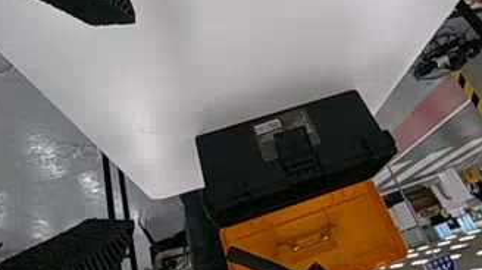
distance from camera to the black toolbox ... 551 millimetres.
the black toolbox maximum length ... 322 millimetres.
